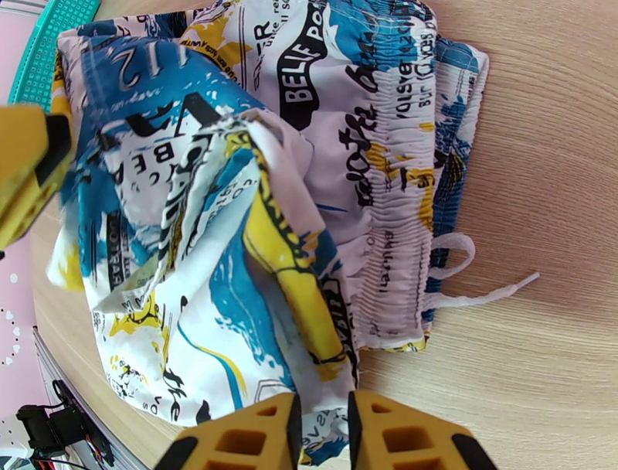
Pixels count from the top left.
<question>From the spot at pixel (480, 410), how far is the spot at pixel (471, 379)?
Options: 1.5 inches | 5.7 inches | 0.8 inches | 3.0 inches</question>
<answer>0.8 inches</answer>
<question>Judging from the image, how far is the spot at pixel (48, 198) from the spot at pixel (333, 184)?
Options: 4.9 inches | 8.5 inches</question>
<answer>4.9 inches</answer>
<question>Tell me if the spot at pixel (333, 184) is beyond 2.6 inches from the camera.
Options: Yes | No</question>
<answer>Yes</answer>
